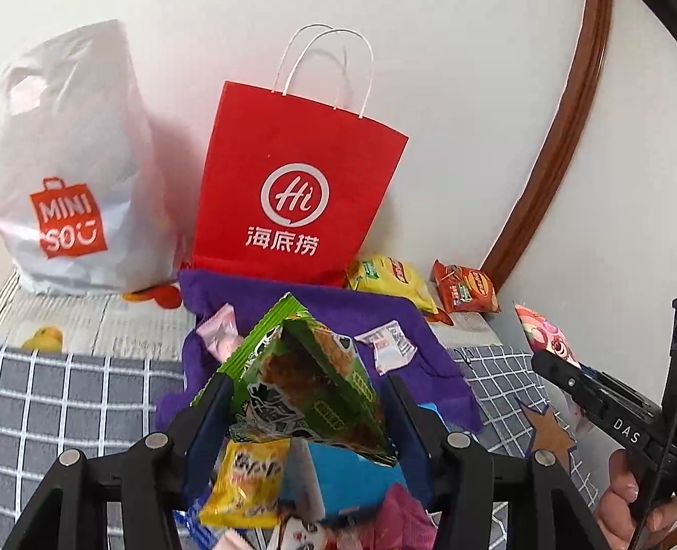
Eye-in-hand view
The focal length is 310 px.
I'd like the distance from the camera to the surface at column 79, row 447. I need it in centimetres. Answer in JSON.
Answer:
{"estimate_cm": 16.5}
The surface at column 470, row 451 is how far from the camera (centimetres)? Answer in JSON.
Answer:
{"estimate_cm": 6.7}
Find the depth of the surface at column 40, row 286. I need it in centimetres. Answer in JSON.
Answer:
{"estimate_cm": 26.0}
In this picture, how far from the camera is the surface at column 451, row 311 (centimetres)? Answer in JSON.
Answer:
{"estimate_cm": 62.6}
